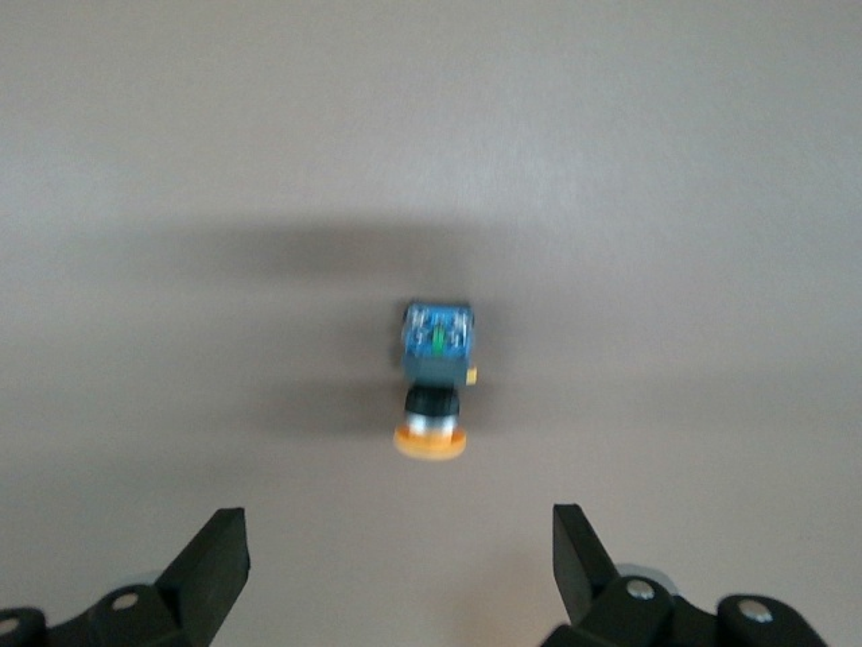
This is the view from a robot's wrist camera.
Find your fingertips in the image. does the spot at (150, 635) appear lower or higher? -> Lower.
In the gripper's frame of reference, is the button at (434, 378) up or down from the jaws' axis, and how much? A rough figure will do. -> Up by 2 cm.
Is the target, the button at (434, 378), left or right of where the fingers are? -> Right.
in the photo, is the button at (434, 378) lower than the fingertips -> No.
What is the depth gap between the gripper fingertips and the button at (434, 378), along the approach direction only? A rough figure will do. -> 11 cm.
